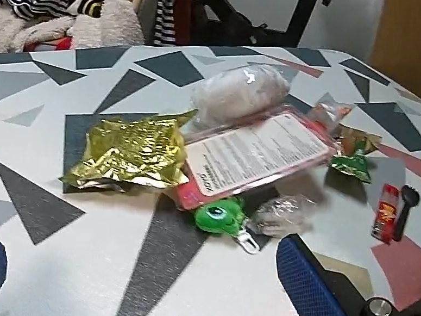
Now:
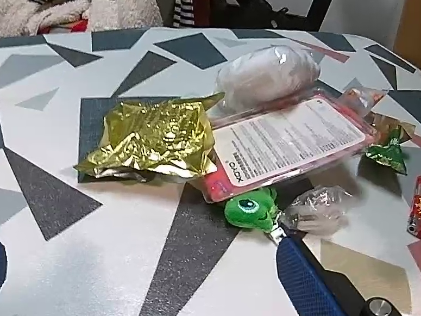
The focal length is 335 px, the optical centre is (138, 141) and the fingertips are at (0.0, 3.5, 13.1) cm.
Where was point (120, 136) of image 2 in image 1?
[101, 150]
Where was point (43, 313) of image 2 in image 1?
[32, 309]
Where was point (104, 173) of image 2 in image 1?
[87, 184]
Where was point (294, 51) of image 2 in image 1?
[264, 71]
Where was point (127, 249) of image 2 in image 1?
[108, 252]
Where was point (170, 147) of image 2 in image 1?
[146, 161]
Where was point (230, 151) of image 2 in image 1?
[201, 164]
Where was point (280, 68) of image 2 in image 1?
[248, 87]
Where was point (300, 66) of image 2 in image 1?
[268, 84]
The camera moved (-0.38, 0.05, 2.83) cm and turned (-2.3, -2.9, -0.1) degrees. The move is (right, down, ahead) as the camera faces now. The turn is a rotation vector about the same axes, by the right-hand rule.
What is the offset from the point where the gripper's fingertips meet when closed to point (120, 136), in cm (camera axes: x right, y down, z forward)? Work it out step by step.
Match in image 1: (101, 150)
Lens distortion: small
Corrected for the turn = (101, 150) rotated by (2.3, 2.9, 0.1) degrees = (118, 136)
Parallax in x = 118 - 120 = -2 px, too small to triangulate
Estimated depth ≈ 29.1 cm
Right of the camera = (x - centre x) * depth / focal length = (120 - 138) * 29.1 / 335 = -1.6 cm
Down from the camera = (y - centre y) * depth / focal length = (136 - 141) * 29.1 / 335 = -0.4 cm
Offset = (right, down, depth) - fingertips = (-1.6, -0.4, 29.1) - (0.0, 3.5, 13.1) = (-1.6, -3.9, 16.0) cm
Is that point where the fingertips would close? no
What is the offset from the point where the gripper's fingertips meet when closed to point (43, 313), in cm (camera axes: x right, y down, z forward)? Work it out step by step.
Match in image 1: (32, 309)
Lens distortion: too large to triangulate
Estimated depth ≈ 18.7 cm
Right of the camera ≈ -6.0 cm
Down from the camera ≈ 10.9 cm
Offset = (right, down, depth) - fingertips = (-6.0, 10.9, 18.7) - (0.0, 3.5, 13.1) = (-6.0, 7.4, 5.6) cm
Is that point where the fingertips would close? no
